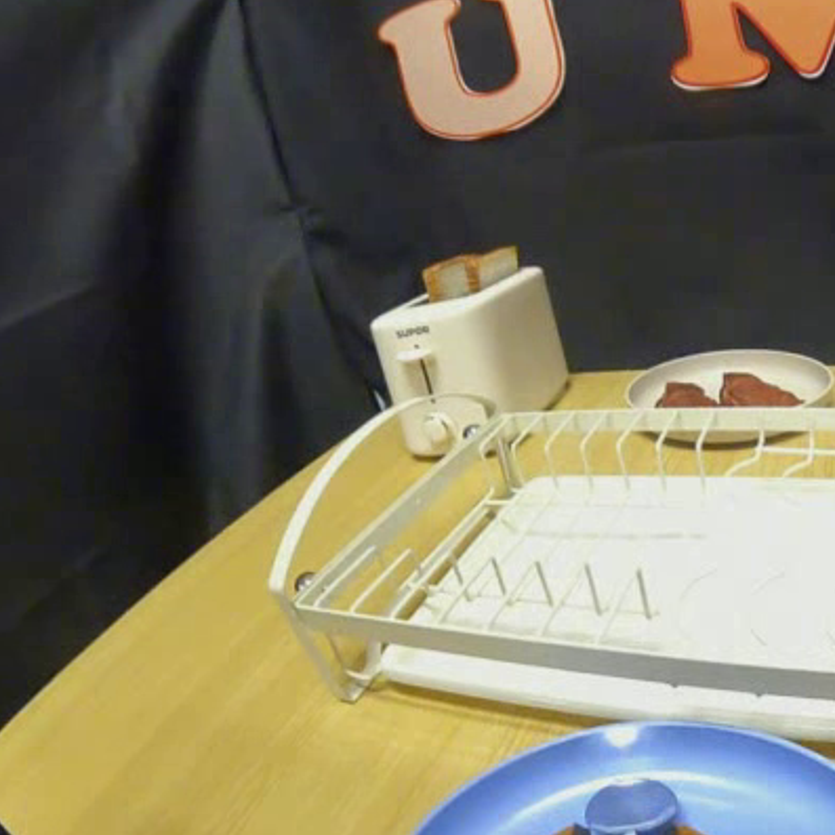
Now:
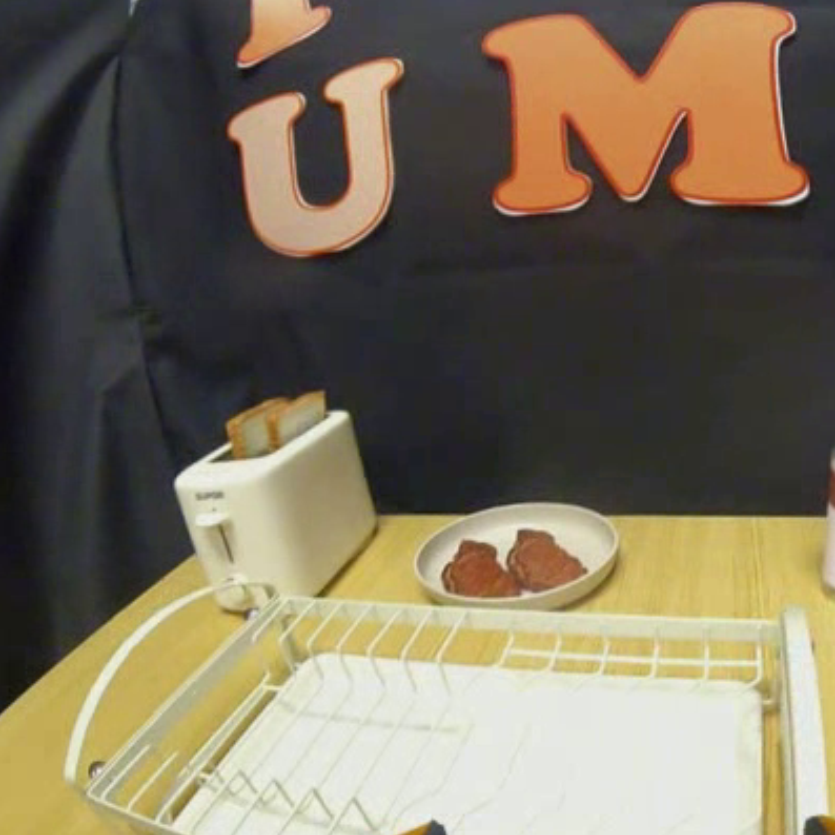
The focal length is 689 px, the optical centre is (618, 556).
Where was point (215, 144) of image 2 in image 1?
[362, 49]
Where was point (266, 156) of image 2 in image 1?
[424, 52]
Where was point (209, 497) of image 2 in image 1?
[411, 333]
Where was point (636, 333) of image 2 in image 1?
[825, 198]
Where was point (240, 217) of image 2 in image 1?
[399, 110]
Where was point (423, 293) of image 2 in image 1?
[606, 165]
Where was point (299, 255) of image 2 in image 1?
[468, 138]
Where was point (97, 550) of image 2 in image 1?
[259, 433]
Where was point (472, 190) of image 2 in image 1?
[648, 69]
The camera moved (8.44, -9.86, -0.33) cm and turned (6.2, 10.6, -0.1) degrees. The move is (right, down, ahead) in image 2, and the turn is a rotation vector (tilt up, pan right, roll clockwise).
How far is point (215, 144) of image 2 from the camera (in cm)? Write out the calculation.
Match in image 1: (362, 49)
Lens distortion: too large to triangulate
Depth ~ 66.5 cm
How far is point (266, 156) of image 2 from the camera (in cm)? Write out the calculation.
Match in image 1: (424, 52)
Lens distortion: too large to triangulate
Depth ~ 67.0 cm
